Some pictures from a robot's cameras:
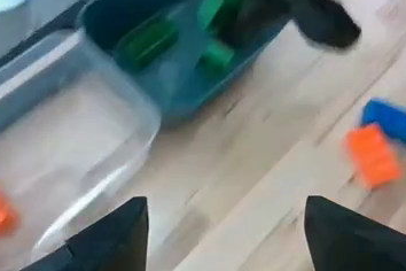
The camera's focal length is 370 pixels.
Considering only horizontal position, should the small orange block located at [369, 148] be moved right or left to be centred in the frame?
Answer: left
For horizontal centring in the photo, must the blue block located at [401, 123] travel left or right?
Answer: left
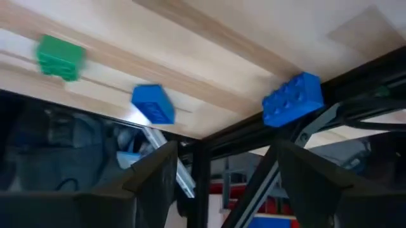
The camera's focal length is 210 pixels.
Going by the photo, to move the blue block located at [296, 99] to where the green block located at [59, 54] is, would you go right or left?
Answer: left
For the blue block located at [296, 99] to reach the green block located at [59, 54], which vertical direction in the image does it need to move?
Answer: up
